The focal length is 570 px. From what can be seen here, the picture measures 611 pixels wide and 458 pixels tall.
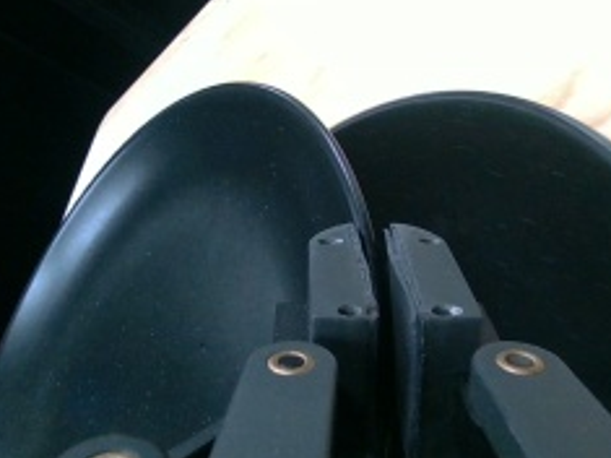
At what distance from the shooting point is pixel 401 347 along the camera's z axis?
83 mm

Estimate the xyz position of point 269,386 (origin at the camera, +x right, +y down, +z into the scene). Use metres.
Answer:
(-0.004, 0.018, 0.066)

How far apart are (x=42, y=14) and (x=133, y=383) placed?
1410 millimetres

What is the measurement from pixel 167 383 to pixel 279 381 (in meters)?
0.135

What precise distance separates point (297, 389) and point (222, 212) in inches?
5.43

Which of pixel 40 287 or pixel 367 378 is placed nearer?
pixel 367 378

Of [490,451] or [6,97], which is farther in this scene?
[6,97]

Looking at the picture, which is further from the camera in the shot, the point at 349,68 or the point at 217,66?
the point at 217,66

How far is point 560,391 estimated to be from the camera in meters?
0.063

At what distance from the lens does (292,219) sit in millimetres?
169

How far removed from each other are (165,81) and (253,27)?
17.6 cm

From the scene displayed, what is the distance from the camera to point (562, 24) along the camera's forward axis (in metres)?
0.188

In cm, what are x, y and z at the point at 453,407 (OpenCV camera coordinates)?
(2.0, 2.4, 7.6)

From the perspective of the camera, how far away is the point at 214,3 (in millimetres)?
562

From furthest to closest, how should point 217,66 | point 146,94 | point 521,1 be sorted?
point 146,94 → point 217,66 → point 521,1

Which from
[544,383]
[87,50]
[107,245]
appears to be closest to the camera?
[544,383]

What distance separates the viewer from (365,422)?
3.09 inches

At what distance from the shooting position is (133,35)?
1.456 metres

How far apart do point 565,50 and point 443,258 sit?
0.129 m

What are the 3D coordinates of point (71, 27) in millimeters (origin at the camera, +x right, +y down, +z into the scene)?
(-570, -492, 1406)

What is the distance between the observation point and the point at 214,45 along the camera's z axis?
1.630 feet

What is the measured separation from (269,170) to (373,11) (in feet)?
0.513

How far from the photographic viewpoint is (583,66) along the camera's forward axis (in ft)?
0.571
